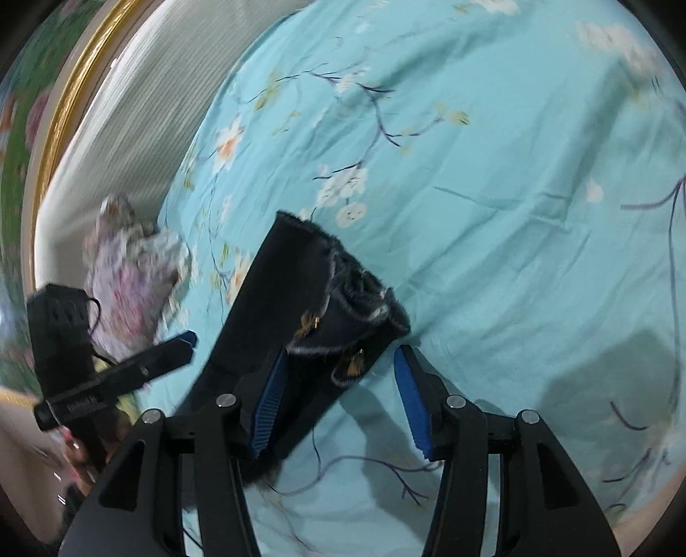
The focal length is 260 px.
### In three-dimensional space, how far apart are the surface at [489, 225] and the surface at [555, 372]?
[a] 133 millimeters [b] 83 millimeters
[b] 83 millimeters

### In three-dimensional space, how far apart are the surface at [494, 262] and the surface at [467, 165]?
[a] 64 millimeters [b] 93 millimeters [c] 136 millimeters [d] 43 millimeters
[a] 64 millimeters

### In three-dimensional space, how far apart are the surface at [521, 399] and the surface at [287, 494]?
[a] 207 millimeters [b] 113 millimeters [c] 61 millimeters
[a] 207 millimeters

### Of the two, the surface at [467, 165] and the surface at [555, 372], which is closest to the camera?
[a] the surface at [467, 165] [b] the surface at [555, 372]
[b] the surface at [555, 372]

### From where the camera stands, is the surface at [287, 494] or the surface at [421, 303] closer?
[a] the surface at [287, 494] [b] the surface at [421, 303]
[b] the surface at [421, 303]

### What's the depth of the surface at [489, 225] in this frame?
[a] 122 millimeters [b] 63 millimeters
[a] 122 millimeters

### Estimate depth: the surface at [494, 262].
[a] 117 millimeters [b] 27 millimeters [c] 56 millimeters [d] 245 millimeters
[a] 117 millimeters

